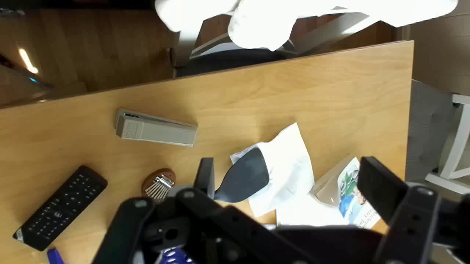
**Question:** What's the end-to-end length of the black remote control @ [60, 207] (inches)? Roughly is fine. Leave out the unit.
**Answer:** 6

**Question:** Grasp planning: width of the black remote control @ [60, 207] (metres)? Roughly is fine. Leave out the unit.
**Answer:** 0.06

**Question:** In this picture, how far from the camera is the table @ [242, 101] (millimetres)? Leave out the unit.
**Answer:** 521

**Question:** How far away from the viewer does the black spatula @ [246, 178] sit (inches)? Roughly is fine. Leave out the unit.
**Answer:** 22

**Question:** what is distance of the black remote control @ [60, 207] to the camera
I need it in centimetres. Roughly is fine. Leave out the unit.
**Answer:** 45

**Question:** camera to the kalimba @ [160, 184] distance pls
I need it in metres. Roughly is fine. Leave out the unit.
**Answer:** 0.50

